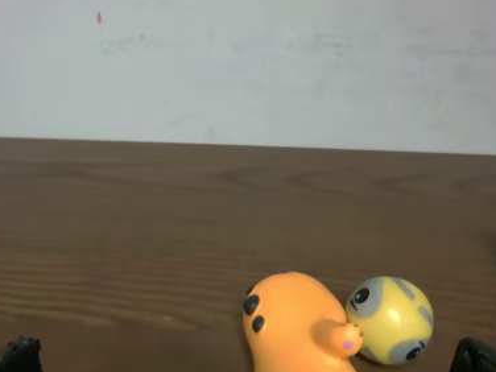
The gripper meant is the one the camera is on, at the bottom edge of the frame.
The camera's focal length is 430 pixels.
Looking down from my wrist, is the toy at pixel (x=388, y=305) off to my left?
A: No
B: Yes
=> A
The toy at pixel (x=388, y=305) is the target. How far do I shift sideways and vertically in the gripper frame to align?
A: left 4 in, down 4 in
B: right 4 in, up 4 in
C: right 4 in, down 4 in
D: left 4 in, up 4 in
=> C
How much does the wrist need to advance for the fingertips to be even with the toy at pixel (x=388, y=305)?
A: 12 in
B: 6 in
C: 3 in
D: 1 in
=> B
